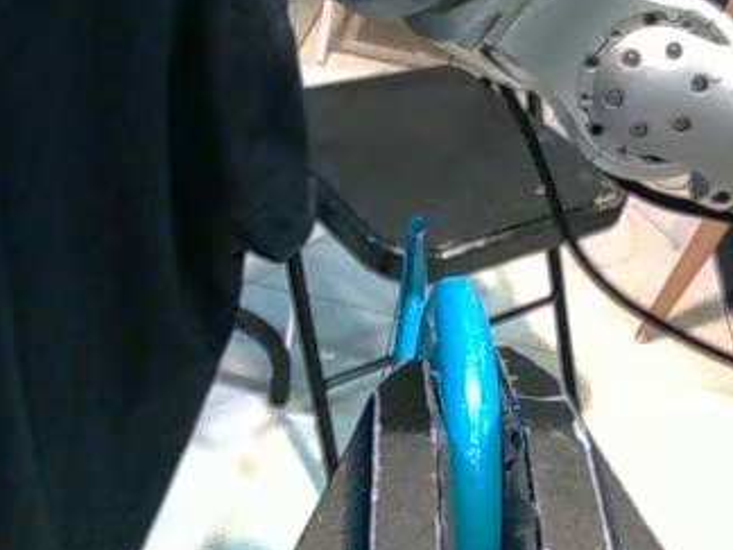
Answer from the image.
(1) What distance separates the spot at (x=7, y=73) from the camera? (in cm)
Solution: The camera is 46.2 cm from the spot at (x=7, y=73).
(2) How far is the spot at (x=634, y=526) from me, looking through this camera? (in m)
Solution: It's about 0.074 m away.
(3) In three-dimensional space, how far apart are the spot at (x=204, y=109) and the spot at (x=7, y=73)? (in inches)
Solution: 5.6 in or so.
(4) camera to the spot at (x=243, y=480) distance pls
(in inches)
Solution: 41.3 in.
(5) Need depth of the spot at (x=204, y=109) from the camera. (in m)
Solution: About 0.582 m from the camera.
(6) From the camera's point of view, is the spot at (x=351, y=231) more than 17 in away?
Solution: Yes
